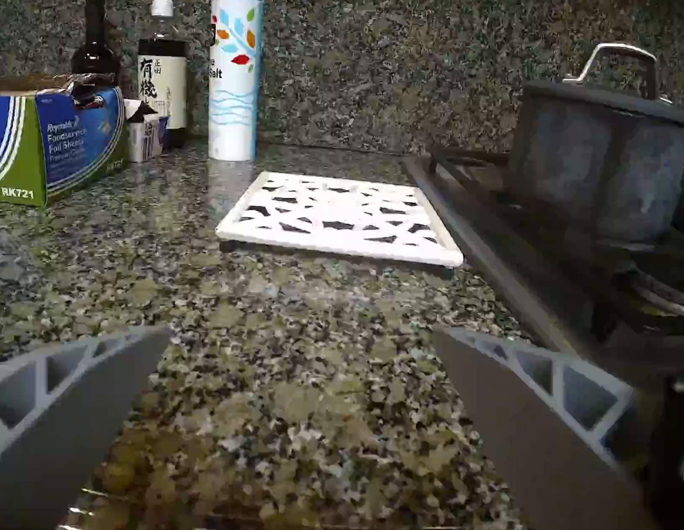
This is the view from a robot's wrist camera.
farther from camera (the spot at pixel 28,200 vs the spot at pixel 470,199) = the spot at pixel 470,199
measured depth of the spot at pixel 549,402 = 7 cm
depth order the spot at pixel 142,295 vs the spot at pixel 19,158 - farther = the spot at pixel 19,158
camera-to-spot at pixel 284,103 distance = 63 cm
